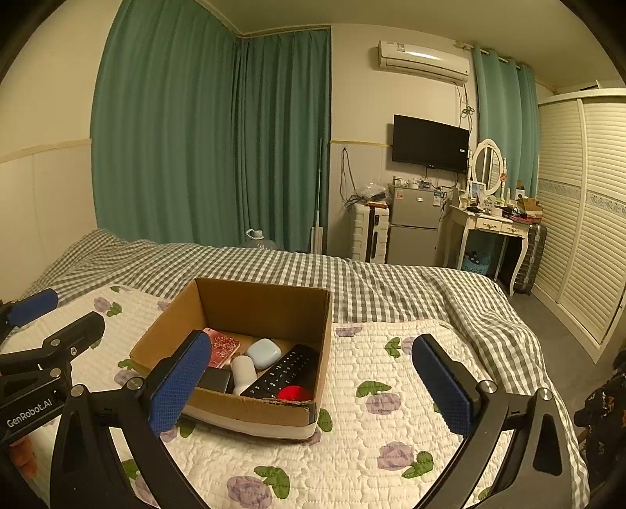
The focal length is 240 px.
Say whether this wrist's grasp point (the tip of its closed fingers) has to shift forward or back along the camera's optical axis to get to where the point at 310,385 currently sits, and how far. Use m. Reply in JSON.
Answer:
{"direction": "forward", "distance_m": 0.164}

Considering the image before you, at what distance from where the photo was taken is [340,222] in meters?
2.243

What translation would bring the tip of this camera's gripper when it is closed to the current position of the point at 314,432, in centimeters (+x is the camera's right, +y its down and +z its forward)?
(0.0, 17.3, 11.7)

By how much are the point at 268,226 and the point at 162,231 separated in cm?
121.7

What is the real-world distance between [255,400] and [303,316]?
19.0cm

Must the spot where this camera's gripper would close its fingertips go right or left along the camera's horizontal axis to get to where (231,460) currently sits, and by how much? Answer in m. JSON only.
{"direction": "left", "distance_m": 0.092}

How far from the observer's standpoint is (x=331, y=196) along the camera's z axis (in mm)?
2178

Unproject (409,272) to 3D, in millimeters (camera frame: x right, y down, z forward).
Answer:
(253, 24, 599)

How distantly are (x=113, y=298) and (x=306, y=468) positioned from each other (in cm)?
50.4

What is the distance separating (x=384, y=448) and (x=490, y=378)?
184 millimetres

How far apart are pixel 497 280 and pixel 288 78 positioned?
290.8 cm

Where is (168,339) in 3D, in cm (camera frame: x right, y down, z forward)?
(-20.2, 10.6, 28.1)

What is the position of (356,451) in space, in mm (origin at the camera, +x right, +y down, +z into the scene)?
(50, 216, 212)

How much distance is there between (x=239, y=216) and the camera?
7.742 feet

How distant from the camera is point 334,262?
0.607 meters

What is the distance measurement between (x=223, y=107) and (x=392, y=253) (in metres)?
1.989

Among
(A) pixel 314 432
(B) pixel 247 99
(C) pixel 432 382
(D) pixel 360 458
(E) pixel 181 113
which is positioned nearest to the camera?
(C) pixel 432 382

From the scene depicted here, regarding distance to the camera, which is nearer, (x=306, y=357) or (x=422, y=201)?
(x=306, y=357)

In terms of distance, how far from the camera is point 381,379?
31.7 centimetres

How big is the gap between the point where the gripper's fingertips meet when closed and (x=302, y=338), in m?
0.271

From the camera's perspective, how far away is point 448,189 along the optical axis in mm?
1904

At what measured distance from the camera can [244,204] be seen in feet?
7.621

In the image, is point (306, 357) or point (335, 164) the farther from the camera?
point (335, 164)

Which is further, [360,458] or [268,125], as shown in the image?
[268,125]

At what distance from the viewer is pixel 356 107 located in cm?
184.0

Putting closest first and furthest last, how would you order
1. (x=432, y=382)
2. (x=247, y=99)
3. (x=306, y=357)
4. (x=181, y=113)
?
(x=432, y=382)
(x=306, y=357)
(x=181, y=113)
(x=247, y=99)

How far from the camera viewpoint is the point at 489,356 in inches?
10.74
